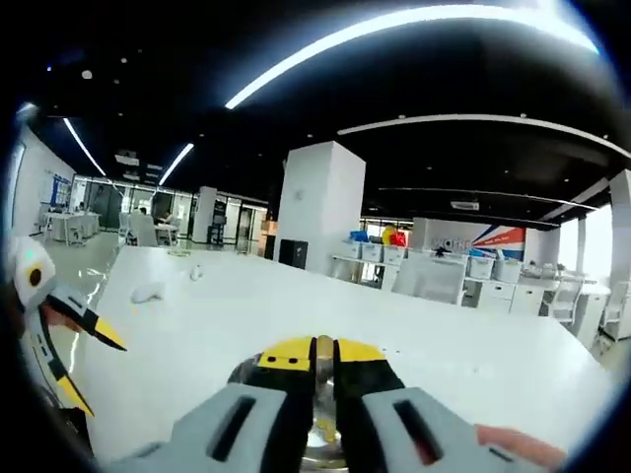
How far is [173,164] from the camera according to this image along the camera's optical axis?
4377 mm

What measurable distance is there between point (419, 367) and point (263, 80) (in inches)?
99.98

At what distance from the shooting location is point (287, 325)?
0.525 m

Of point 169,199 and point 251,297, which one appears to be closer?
point 251,297

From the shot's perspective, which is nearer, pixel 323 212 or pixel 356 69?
pixel 356 69

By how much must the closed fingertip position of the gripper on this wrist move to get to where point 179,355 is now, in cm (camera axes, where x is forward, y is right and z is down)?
(14.5, -28.5, 16.8)

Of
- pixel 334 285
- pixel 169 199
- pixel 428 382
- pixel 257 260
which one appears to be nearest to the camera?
pixel 428 382

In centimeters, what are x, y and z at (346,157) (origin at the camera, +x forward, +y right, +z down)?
(333.8, 36.1, -135.4)

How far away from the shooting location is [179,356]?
26.9 cm

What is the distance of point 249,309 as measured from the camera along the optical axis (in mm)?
587

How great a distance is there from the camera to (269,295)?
768 millimetres

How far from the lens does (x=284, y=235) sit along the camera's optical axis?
135.11 inches

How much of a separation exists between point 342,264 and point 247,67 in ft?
10.336

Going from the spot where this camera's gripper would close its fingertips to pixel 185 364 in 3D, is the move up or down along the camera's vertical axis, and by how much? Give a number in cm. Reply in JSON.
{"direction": "down", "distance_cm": 17.1}

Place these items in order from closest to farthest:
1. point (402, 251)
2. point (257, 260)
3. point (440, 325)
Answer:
point (440, 325)
point (257, 260)
point (402, 251)

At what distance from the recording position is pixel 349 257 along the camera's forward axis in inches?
110.64

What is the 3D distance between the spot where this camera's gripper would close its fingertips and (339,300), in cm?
73.9

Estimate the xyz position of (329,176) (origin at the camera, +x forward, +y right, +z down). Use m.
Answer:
(3.043, 0.069, -0.905)

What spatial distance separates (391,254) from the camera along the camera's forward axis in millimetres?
2361

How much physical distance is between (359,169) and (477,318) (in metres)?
3.426

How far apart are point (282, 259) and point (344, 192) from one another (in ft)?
4.807

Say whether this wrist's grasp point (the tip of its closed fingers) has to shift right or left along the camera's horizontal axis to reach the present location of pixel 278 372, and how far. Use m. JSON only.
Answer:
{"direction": "left", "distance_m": 0.029}

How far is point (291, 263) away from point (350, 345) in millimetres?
2854

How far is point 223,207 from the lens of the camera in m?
6.255

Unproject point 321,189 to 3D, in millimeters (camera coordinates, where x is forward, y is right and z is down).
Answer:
(3076, -50, -711)

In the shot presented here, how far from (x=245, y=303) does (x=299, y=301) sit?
0.208m

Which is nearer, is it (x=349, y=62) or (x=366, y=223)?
(x=349, y=62)
